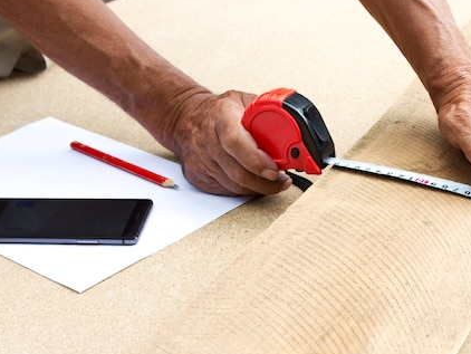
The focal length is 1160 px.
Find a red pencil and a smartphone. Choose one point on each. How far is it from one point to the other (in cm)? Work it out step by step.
Red pencil: pixel (123, 164), depth: about 106.7 cm
Smartphone: pixel (61, 220), depth: about 97.9 cm
Difference across the image: about 6.3 cm
Depth difference = 106.7 - 97.9 = 8.8 cm
Straight-line distance = sqrt(difference across the image^2 + depth difference^2) = sqrt(6.3^2 + 8.8^2) = 10.8 cm
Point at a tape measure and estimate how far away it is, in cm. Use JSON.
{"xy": [316, 146], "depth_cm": 92.2}
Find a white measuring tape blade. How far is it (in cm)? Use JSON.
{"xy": [434, 184], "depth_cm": 90.7}
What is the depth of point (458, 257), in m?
0.84
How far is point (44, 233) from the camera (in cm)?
96.4
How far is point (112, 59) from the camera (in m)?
1.06
